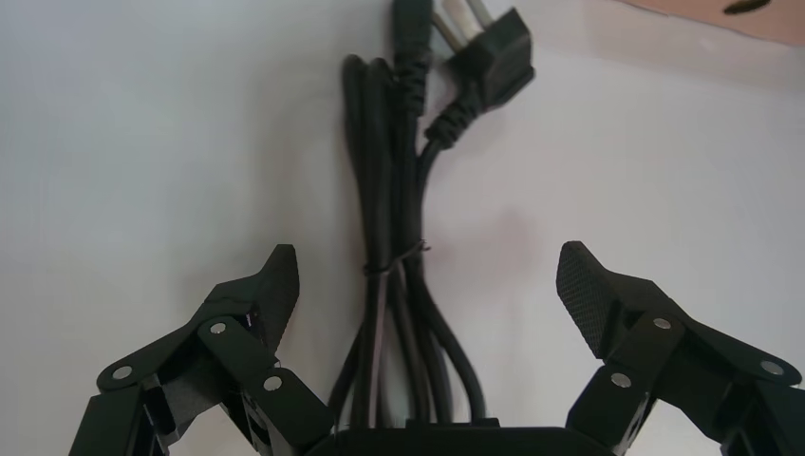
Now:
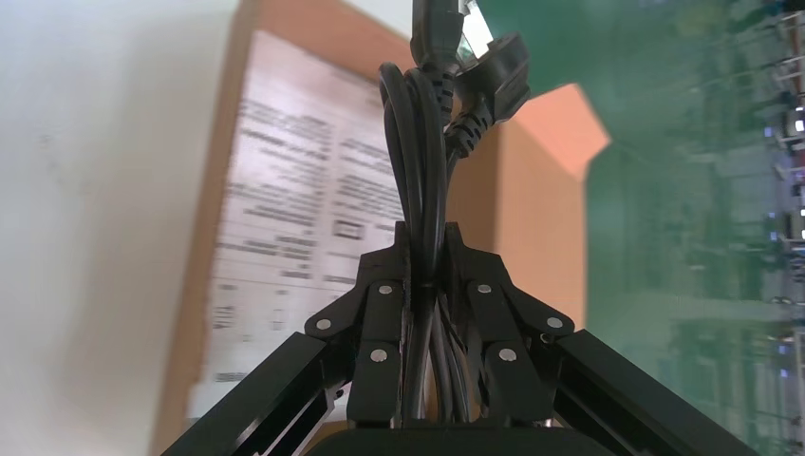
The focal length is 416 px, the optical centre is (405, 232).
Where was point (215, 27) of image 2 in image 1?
out of view
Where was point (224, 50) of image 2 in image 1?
out of view
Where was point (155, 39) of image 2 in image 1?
out of view
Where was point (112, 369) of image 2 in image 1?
out of view
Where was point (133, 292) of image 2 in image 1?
out of view
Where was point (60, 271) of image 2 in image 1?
out of view
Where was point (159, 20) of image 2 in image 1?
out of view
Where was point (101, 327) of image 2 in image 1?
out of view
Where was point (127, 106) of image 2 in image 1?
out of view
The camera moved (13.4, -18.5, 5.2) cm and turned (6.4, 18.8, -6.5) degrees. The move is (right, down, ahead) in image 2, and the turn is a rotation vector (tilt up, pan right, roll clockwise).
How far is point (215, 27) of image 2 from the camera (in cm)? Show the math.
Match in image 1: out of view, so can't triangulate
Depth ≈ 22.3 cm
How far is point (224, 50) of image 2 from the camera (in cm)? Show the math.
Match in image 1: out of view, so can't triangulate
Depth ≈ 22.4 cm
